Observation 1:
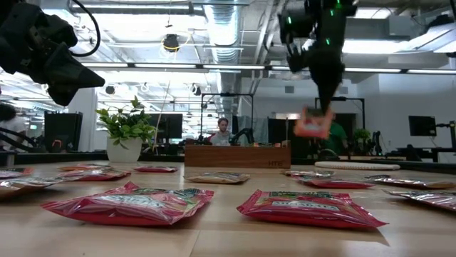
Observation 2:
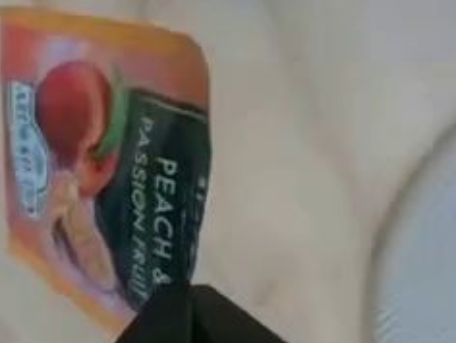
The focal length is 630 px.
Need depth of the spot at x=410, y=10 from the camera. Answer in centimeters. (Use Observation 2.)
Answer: 23.6 centimetres
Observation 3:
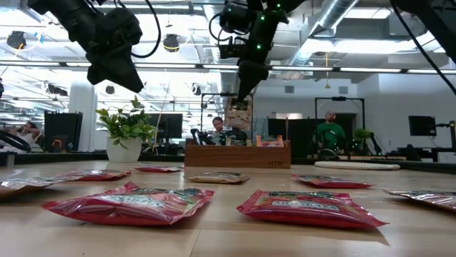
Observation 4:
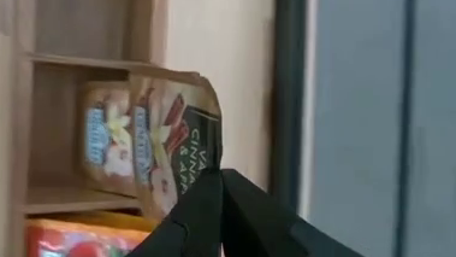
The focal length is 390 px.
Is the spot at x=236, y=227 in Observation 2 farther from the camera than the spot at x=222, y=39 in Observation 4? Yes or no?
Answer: No
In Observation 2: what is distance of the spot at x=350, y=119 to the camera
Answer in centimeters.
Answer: 23.9 centimetres
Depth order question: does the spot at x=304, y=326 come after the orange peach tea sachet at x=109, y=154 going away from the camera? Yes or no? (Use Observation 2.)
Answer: Yes
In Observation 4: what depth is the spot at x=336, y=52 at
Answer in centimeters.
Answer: 153.8 centimetres
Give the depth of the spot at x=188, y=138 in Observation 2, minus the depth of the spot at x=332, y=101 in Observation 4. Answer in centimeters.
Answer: -142.8 centimetres
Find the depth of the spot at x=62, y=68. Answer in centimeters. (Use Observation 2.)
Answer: 13.0 centimetres
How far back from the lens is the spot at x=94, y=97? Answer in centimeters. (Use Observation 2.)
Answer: 12.7 centimetres
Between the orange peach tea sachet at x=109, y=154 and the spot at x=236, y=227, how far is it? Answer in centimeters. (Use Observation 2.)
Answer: 11.8 centimetres
